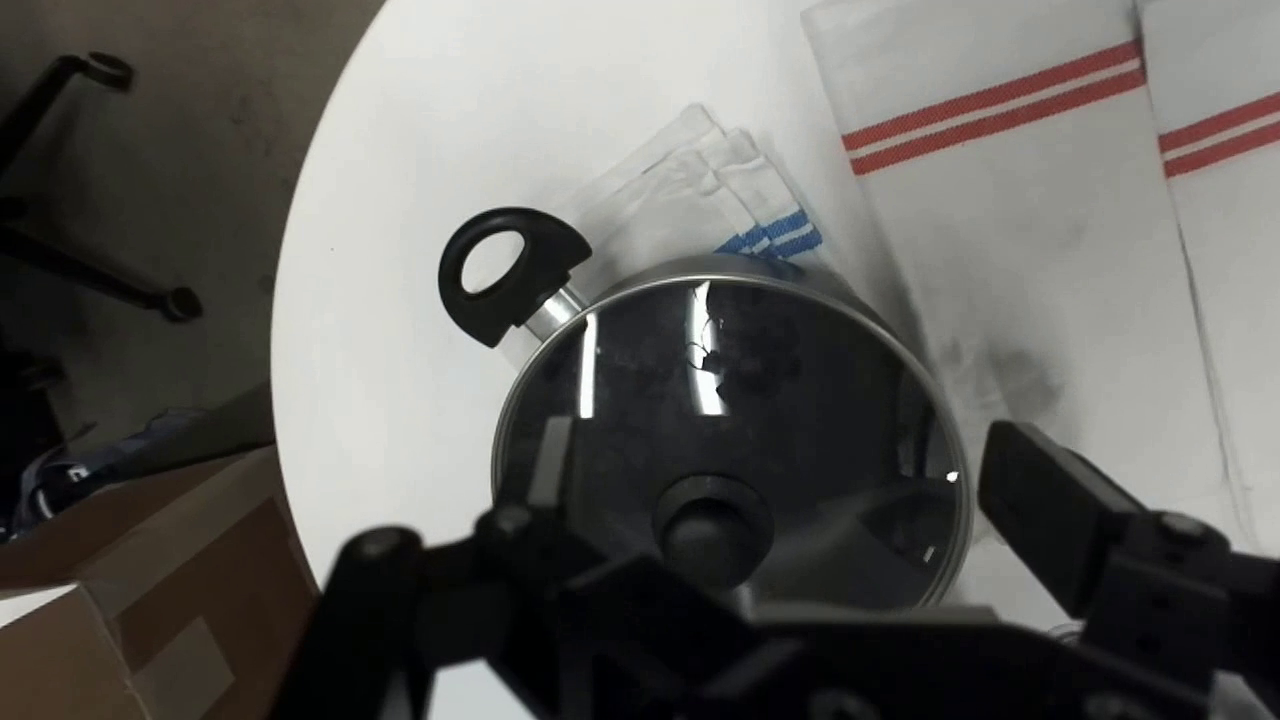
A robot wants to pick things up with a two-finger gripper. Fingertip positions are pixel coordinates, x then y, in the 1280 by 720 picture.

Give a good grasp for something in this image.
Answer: [[645, 549], [784, 486]]

